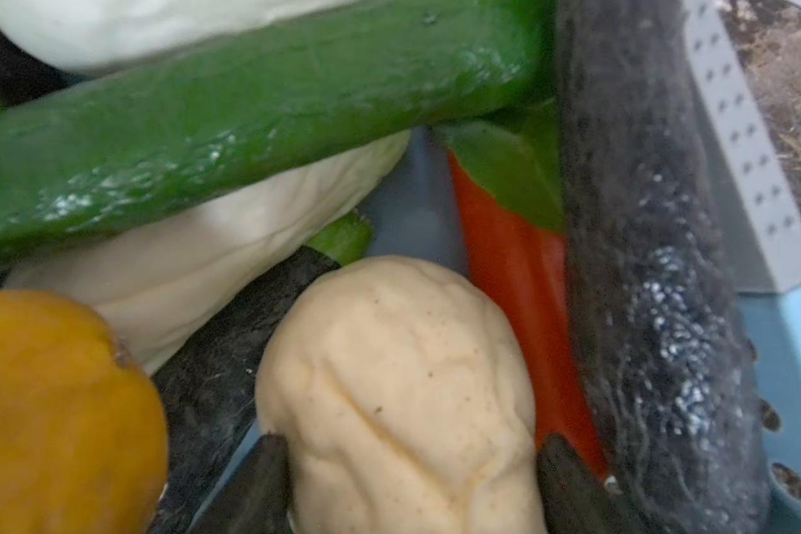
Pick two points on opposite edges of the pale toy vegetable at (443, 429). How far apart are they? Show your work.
Actual span: about 4.8 cm
Opposite edges: (289, 448), (533, 419)
Span in the image = sqrt((533 - 289)^2 + (448 - 419)^2) = 246 px
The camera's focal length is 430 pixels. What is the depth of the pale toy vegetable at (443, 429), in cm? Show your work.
Distance = focal length * actual span / span in the image = 430 * 4.8 / 246 = 8.4 cm
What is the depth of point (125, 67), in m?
0.091
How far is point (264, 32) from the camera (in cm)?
8.7
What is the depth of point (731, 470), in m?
0.082
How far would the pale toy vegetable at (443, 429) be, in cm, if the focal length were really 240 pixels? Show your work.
Distance = focal length * actual span / span in the image = 240 * 4.8 / 246 = 4.7 cm
